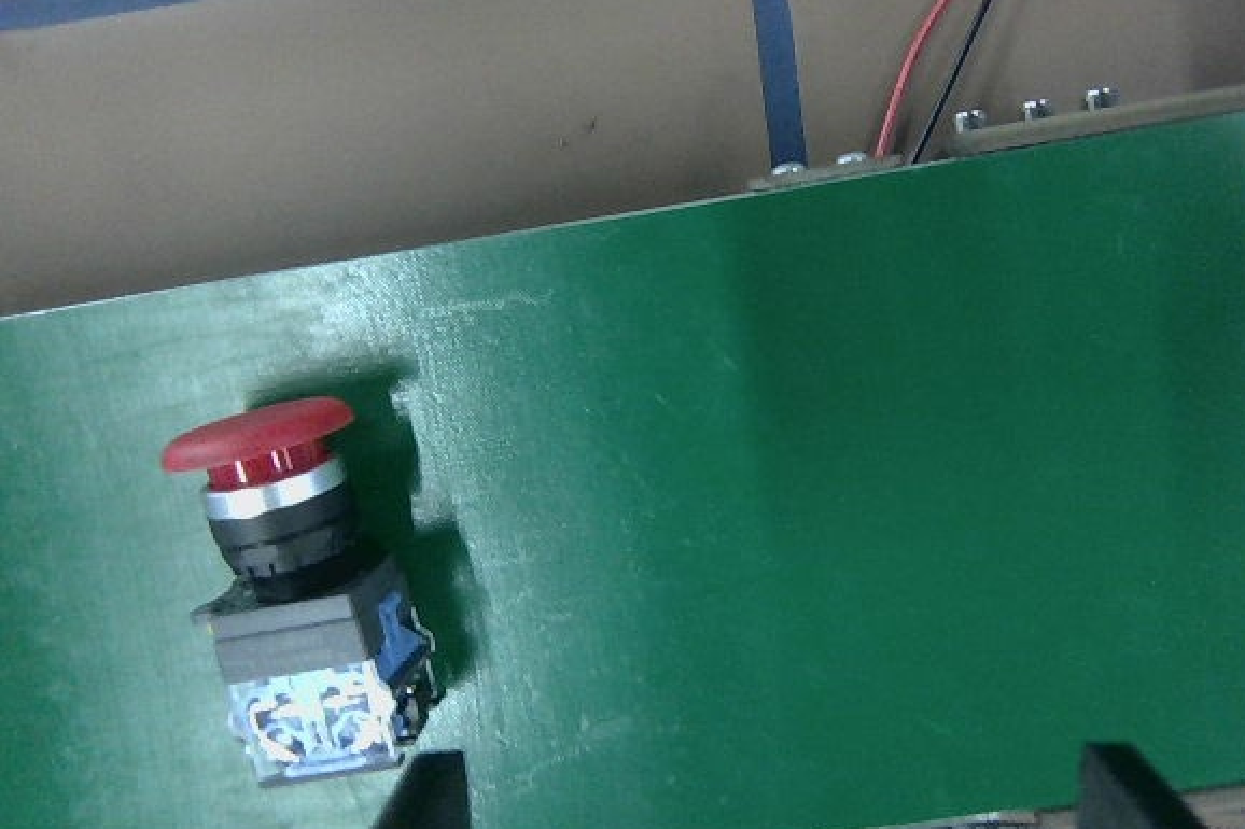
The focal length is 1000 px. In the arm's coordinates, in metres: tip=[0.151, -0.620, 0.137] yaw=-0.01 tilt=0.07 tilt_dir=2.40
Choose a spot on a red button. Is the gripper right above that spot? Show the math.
Red button: at (261, 446)
Where the gripper would land: (762, 633)
Error right in the picture: about -0.104 m
Error up in the picture: about 0.049 m
Picture right, in the arm's axes = (cos(yaw), sin(yaw)) = (cos(-0.01), sin(-0.01)) = (1.000, -0.010)
Picture up, in the arm's axes = (-sin(yaw), cos(yaw)) = (0.010, 1.000)
Move = error right * picture right + error up * picture up = -0.104 * (1.000, -0.010) + 0.049 * (0.010, 1.000) = (-0.104, 0.050) m
Target = tip + move = (0.151, -0.620) + (-0.104, 0.050) = (0.047, -0.570) m
Distance to move = sqrt((-0.104)^2 + 0.050^2) = 0.115 m
Lined up (within 0.02 m)? 0.115 >= 0.02, so no
